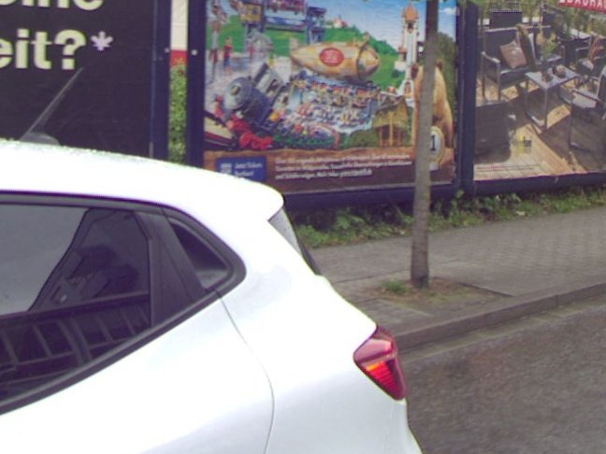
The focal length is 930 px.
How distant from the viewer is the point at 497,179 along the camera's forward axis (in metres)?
11.0

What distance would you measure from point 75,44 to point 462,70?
4622mm

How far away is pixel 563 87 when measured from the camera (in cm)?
1192

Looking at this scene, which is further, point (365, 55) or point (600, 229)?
point (600, 229)

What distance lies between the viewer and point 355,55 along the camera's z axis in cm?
907

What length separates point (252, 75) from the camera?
809cm

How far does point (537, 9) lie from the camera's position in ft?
37.1

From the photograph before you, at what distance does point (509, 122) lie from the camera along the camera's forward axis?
11100 mm

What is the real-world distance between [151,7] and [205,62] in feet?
2.04

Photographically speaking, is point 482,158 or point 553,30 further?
point 553,30

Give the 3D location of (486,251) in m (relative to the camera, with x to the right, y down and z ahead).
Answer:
(1.64, 0.20, 8.67)

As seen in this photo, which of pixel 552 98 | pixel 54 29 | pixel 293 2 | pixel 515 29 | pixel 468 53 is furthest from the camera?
pixel 552 98

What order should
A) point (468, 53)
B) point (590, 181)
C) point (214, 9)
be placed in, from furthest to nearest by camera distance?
point (590, 181)
point (468, 53)
point (214, 9)

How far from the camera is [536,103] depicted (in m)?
11.5

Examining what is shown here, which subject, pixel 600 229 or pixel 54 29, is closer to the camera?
pixel 54 29

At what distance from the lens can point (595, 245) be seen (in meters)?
9.46

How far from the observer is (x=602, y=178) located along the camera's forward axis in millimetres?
12898

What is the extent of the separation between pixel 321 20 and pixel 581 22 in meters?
4.86

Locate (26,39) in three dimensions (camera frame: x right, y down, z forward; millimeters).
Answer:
(-2195, -1418, 7102)

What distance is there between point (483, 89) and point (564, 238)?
1981 millimetres

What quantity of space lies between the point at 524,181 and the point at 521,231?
1.71 meters

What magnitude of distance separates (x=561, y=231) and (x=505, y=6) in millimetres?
2619

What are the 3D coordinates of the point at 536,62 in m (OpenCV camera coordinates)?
(2.83, -1.94, 11.41)
